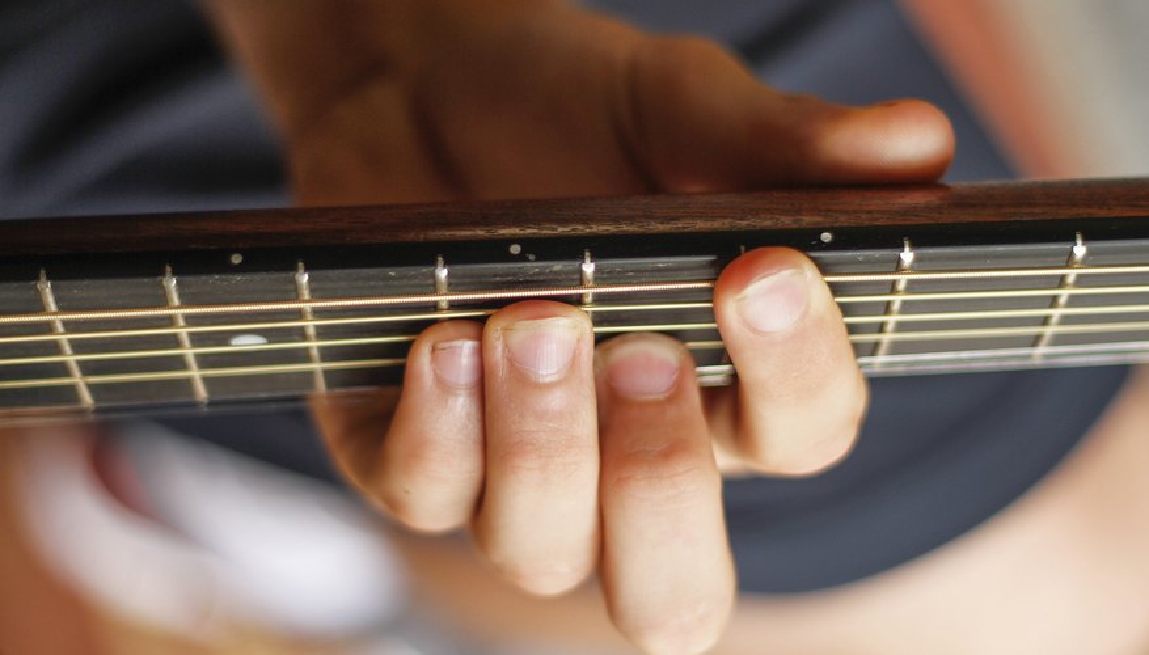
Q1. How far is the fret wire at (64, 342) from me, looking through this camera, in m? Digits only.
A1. 0.420

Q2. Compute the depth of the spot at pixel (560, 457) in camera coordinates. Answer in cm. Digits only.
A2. 42.4

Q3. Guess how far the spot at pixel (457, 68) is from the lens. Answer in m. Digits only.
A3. 0.575

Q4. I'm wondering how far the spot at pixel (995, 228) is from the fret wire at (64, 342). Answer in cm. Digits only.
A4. 26.5

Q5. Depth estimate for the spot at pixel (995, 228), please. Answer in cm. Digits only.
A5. 40.8

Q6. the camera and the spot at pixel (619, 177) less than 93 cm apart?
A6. yep

